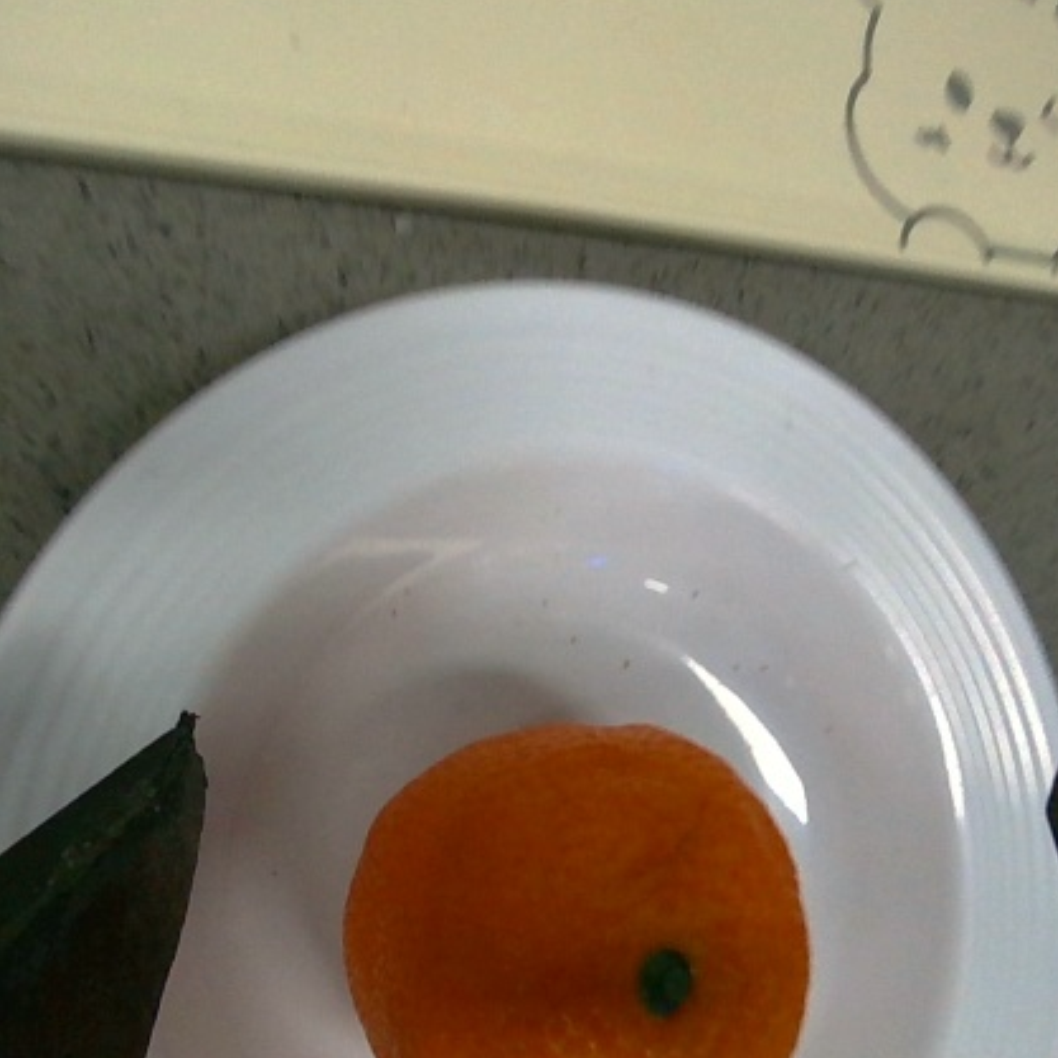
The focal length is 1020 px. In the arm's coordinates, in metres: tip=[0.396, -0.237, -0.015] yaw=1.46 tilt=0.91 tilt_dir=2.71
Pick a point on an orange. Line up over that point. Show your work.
Orange: at (577, 950)
Spot straight below the gripper: (471, 813)
Error right in the picture ≈ 0.011 m
Error up in the picture ≈ -0.018 m
Picture right, in the arm's axes = (cos(yaw), sin(yaw)) = (cos(1.46), sin(1.46)) = (0.111, 0.994)
Picture up, in the arm's axes = (-sin(yaw), cos(yaw)) = (-0.994, 0.111)
Move = error right · picture right + error up · picture up = 0.011 · (0.111, 0.994) + (-0.018) · (-0.994, 0.111) = (0.019, 0.009) m
Goal = tip + move = (0.396, -0.237) + (0.019, 0.009) = (0.415, -0.228) m
Length of the move = √(0.019² + 0.009²) = 0.021 m
Already lined up (within 0.02 m)? 0.021 ≥ 0.02, so no
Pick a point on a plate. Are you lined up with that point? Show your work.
Plate: at (932, 625)
Spot straight below the gripper: (471, 813)
Error right in the picture ≈ 0.105 m
Error up in the picture ≈ 0.045 m
Picture right, in the arm's axes = (cos(yaw), sin(yaw)) = (cos(1.46), sin(1.46)) = (0.111, 0.994)
Picture up, in the arm's axes = (-sin(yaw), cos(yaw)) = (-0.994, 0.111)
Move = error right · picture right + error up · picture up = 0.105 · (0.111, 0.994) + 0.045 · (-0.994, 0.111) = (-0.033, 0.109) m
Goal = tip + move = (0.396, -0.237) + (-0.033, 0.109) = (0.363, -0.128) m
Length of the move = √((-0.033)² + 0.109²) = 0.114 m
Lined up (within 0.02 m)? 0.114 ≥ 0.02, so no
